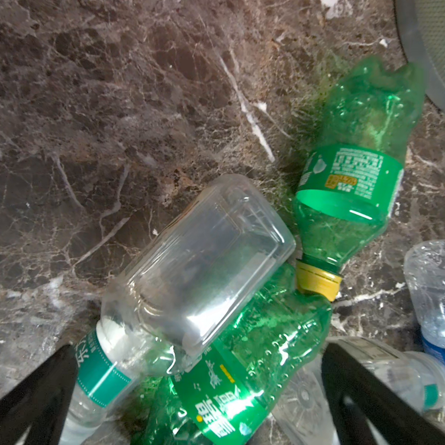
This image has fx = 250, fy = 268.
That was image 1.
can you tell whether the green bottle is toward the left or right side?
Right

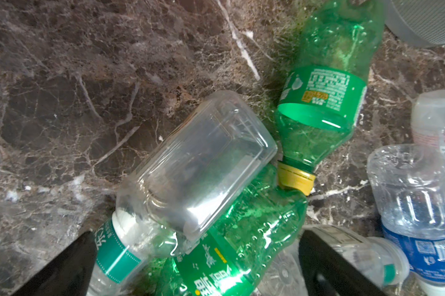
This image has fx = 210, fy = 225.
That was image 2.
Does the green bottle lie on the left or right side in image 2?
Right

